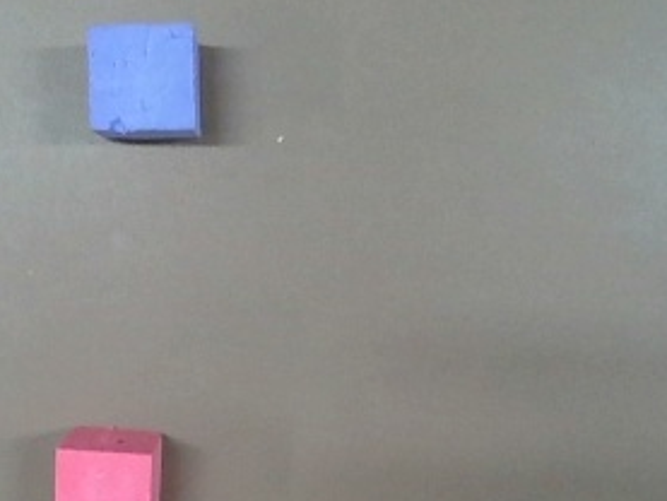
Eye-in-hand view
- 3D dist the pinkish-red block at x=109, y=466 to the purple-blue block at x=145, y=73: 0.232 m
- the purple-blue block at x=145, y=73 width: 0.062 m
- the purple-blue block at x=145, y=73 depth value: 0.531 m
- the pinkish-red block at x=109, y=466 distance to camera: 0.572 m
